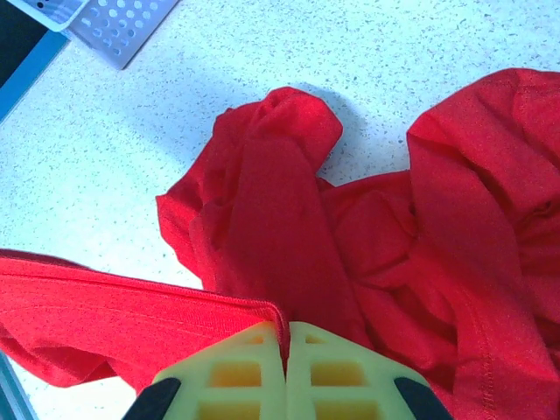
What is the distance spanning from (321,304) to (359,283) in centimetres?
2.8

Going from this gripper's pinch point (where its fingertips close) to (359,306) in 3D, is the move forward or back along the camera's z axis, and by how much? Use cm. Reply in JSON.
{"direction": "forward", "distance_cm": 12.4}

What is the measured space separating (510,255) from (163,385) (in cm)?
21.1

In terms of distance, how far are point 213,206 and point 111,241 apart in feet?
0.47

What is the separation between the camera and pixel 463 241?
0.669 feet

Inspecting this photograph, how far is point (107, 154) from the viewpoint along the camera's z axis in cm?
39.9

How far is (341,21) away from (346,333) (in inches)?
11.79

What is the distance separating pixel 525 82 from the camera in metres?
0.26

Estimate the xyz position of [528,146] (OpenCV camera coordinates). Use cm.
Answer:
(16.5, -4.5, 22.7)

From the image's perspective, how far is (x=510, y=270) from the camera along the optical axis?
198 mm

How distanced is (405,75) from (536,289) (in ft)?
0.65

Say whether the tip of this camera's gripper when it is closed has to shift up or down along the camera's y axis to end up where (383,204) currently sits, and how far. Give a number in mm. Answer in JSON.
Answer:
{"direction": "up", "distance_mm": 41}

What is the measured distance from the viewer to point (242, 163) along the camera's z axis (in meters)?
0.27

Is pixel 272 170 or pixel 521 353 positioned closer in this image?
pixel 521 353

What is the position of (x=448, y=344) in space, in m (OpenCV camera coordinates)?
(0.103, 0.080, 0.209)

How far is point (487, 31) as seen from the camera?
0.943ft

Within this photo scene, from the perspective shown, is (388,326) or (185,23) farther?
(185,23)

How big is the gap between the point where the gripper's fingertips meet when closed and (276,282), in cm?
14.6

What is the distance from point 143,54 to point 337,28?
0.819 feet

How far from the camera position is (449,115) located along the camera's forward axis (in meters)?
0.25

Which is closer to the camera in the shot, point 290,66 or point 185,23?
point 290,66

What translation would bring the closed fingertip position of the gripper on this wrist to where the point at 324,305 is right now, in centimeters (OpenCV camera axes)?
(2.6, 2.5, 12.9)

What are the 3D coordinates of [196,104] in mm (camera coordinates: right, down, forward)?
(-93, -120, 375)

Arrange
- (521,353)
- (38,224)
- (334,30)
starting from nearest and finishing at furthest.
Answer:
(521,353), (334,30), (38,224)

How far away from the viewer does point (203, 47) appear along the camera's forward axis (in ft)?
1.31

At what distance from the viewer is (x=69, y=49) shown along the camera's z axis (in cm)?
49.8

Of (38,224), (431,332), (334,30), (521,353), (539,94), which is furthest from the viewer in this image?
(38,224)
